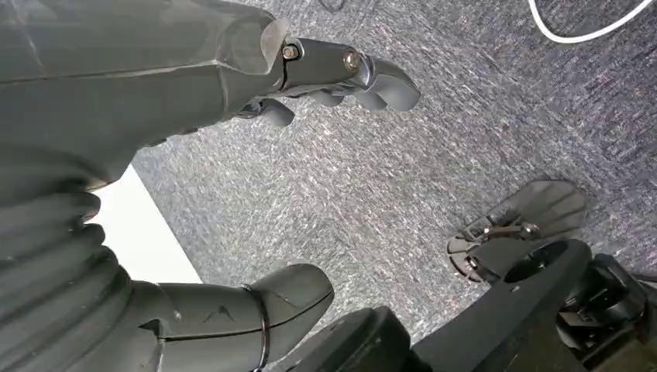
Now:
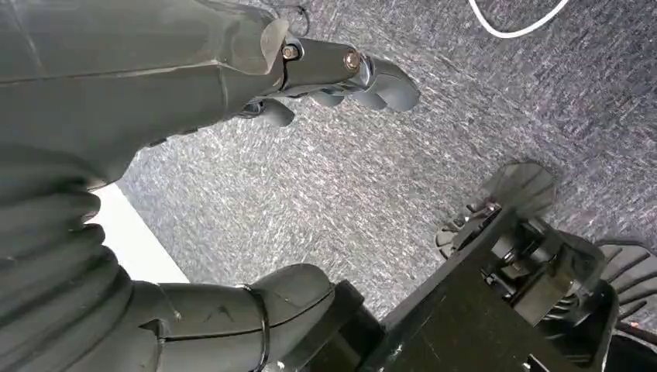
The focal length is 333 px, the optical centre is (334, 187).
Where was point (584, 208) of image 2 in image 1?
[613, 237]
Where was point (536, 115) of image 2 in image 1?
[579, 132]
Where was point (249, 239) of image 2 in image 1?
[250, 217]
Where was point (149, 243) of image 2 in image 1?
[145, 206]
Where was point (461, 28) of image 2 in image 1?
[512, 25]
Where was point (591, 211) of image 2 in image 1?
[621, 241]
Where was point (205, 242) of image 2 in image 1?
[204, 212]
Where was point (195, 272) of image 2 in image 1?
[190, 241]
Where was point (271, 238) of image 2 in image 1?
[273, 218]
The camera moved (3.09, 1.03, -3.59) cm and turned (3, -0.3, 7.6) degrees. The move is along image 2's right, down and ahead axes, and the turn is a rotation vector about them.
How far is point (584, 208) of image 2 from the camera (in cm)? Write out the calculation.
Match in image 1: (613, 237)
Lens distortion: small
Without the rotation = (613, 237) rotated by (-3, 0.3, -7.6) degrees = (623, 217)
Shift in x = 623 - 584 = 39 px
Pixels from centre = 623 - 334 = 289 px
Depth = (focal length * move right - pixels from centre * move ahead) / shift = (333 * 3.09 - 289 * (-3.59)) / 39 = (1028.97 - (-1037.51)) / 39 = 2066.48 / 39 = 53.0 cm
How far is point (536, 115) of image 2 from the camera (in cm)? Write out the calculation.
Match in image 1: (579, 132)
Lens distortion: small
Without the rotation = (579, 132) rotated by (-3, 0.3, -7.6) degrees = (571, 118)
Shift in x = 571 - 536 = 35 px
Pixels from centre = 571 - 334 = 237 px
Depth = (focal length * move right - pixels from centre * move ahead) / shift = (333 * 3.09 - 237 * (-3.59)) / 35 = (1028.97 - (-850.83)) / 35 = 1879.8 / 35 = 53.7 cm
